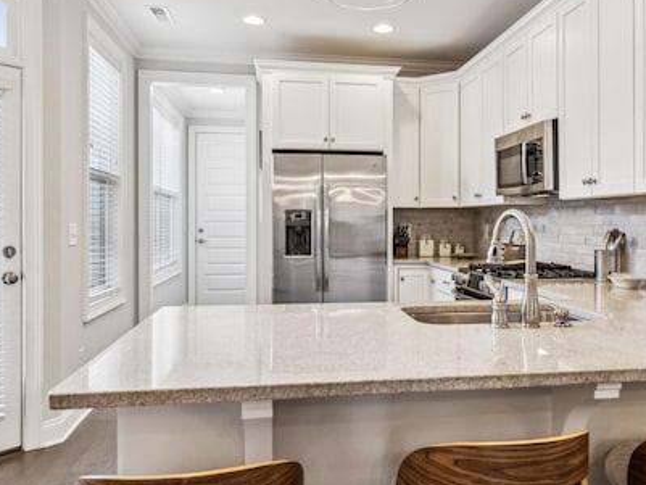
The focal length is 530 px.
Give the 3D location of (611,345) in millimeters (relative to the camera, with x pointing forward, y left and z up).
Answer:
(1354, -767, -274)

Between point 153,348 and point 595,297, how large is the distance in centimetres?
181

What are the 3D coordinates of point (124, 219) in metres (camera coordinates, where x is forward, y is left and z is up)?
(4.34, 1.54, 0.19)

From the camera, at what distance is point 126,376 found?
121 centimetres

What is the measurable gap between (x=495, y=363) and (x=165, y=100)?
5.19m

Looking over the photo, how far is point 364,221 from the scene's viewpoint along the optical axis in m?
4.18

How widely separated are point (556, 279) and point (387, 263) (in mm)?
1591

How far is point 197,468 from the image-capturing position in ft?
4.38

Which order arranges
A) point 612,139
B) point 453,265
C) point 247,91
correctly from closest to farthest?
1. point 612,139
2. point 453,265
3. point 247,91

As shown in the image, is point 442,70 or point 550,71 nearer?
point 550,71

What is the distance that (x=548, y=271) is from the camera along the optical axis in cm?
304

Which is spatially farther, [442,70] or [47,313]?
[442,70]

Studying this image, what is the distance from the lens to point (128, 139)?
14.4 ft

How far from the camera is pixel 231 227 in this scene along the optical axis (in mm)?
6919

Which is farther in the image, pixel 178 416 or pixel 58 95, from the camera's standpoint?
pixel 58 95

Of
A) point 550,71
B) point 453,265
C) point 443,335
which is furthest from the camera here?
point 453,265

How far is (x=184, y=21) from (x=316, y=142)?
129 centimetres

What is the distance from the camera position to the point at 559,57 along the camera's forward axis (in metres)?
2.71

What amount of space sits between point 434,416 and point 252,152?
3507 mm

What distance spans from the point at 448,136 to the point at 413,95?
462 mm

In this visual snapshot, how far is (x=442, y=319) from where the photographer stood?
208 cm

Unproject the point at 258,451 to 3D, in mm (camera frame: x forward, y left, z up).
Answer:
(1253, 142, -475)

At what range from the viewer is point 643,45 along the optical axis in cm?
205
